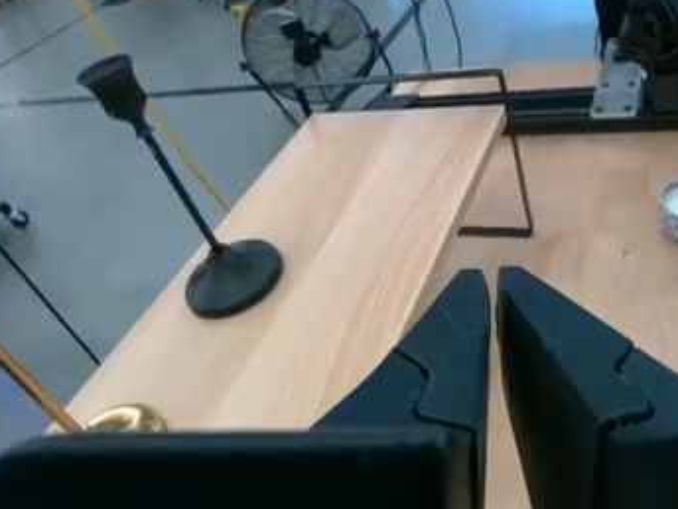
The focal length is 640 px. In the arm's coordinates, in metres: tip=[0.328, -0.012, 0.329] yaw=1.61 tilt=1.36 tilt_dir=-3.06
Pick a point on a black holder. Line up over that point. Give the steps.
Black holder: at (233, 279)
Spot straight below the gripper: below the picture
Gap right in the picture ≈ -0.178 m
Gap up in the picture ≈ 0.238 m
Picture right, in the arm's axes = (cos(yaw), sin(yaw)) = (cos(1.61), sin(1.61)) = (-0.039, 0.999)
Picture up, in the arm's axes = (-sin(yaw), cos(yaw)) = (-0.999, -0.039)
Move = gap right × picture right + gap up × picture up = -0.178 × (-0.039, 0.999) + 0.238 × (-0.999, -0.039) = (-0.231, -0.187) m
New position = tip + move = (0.328, -0.012) + (-0.231, -0.187) = (0.097, -0.199) m
Distance to move = √((-0.231)² + (-0.187)²) = 0.297 m
Lined up to begin with (within 0.02 m)? 0.297 ≥ 0.02, so no
